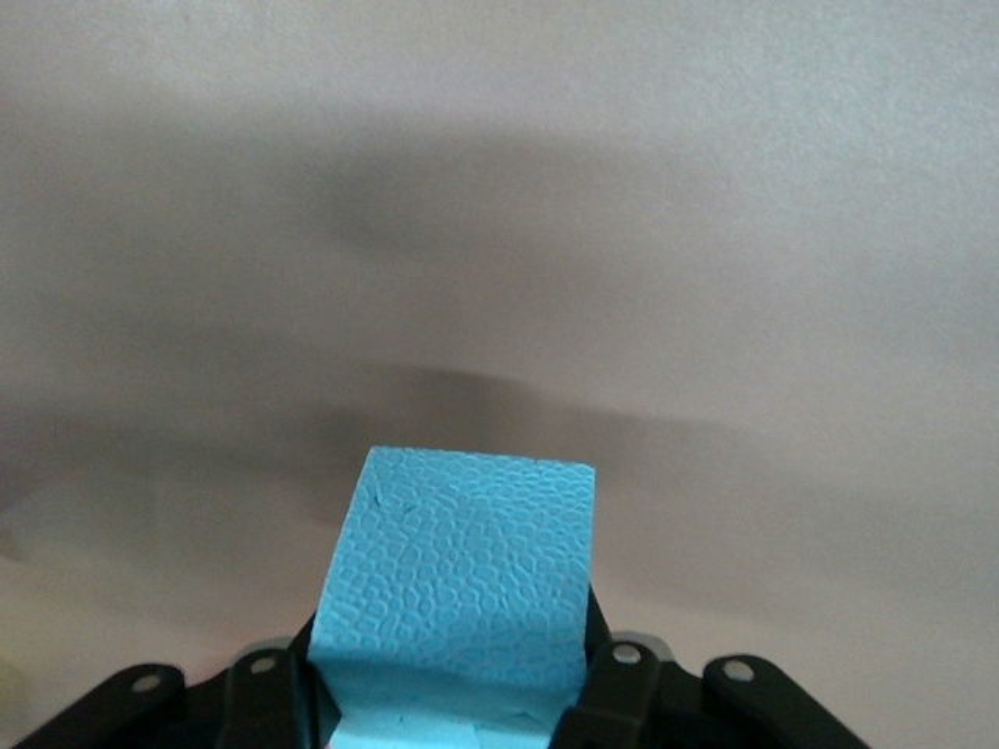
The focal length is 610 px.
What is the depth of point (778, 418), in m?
0.215
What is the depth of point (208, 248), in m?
0.230
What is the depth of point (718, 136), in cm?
18.5
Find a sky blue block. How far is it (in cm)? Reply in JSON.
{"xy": [448, 631], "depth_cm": 11.9}
